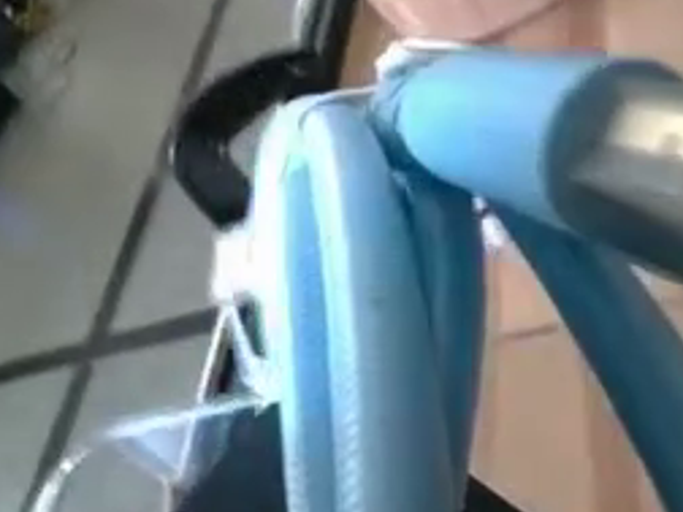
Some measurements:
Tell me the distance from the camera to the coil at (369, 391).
Roughly 67 mm
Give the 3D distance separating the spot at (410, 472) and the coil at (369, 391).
Roughly 7 mm
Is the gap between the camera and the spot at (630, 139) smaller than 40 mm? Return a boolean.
False
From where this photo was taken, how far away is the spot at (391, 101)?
Roughly 88 mm
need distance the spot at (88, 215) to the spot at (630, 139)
Roughly 2714 mm
